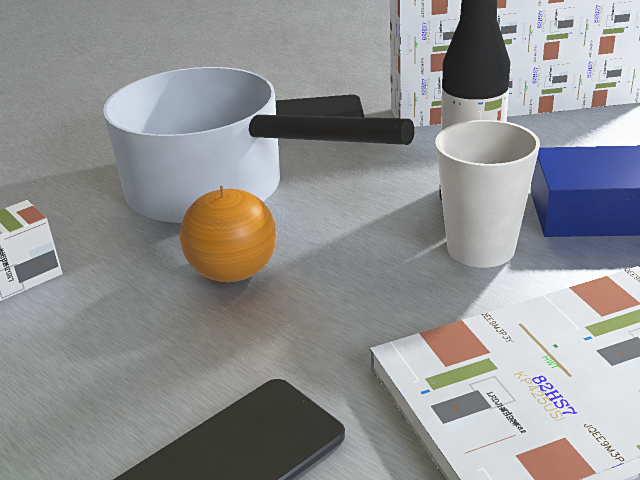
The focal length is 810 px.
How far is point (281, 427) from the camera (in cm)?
54.8
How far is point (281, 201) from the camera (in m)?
0.818
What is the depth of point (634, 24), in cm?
90.9
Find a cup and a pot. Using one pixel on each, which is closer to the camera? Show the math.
Cup: at (484, 189), depth ≈ 65.0 cm
Pot: at (219, 153), depth ≈ 75.9 cm
Comparison: 65.0 < 75.9
Closer: cup
